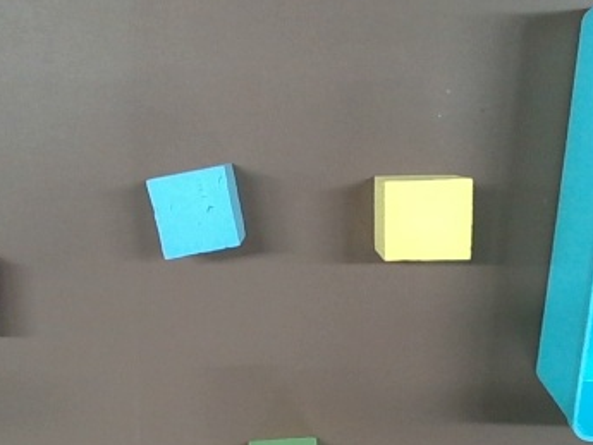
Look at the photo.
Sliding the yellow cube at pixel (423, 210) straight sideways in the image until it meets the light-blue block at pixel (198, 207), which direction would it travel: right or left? Left.
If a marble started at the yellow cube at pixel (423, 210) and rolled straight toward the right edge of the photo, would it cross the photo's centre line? No.
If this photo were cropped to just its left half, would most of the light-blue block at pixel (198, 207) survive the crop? Yes.
